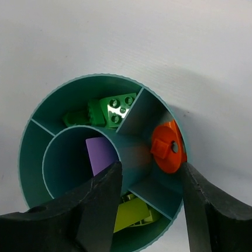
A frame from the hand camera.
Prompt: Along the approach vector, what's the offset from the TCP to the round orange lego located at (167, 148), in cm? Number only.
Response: 5.5

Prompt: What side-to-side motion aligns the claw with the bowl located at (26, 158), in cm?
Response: 11.2 left

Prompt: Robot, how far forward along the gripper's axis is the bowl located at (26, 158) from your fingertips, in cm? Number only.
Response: 3.3

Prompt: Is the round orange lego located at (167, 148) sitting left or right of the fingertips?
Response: right

